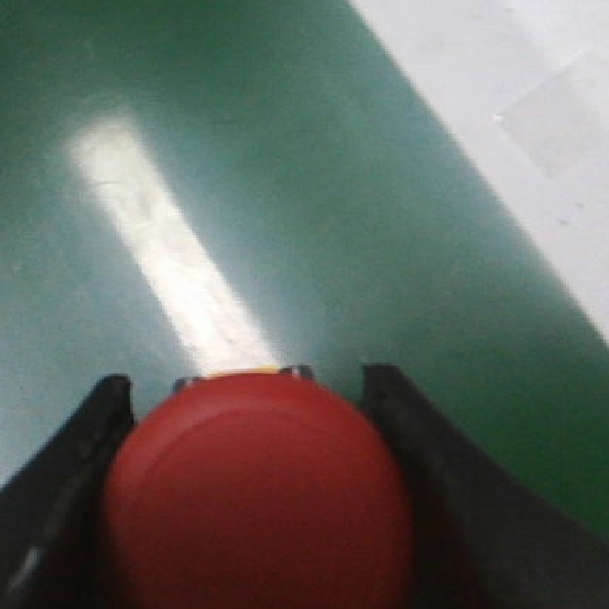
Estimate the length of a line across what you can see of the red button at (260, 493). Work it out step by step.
Actual size ≈ 3.5 cm
Edges: (105, 493), (405, 493)
Apparent size = 405 - 105 = 300 px
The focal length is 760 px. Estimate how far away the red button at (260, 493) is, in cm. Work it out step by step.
Depth = focal length * actual size / apparent size = 760 * 3.5 / 300 = 8.9 cm
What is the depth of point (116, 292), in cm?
19.4
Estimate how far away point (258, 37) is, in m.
0.209
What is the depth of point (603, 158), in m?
0.269
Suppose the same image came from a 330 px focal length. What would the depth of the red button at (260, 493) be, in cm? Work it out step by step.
Depth = focal length * actual size / apparent size = 330 * 3.5 / 300 = 3.9 cm
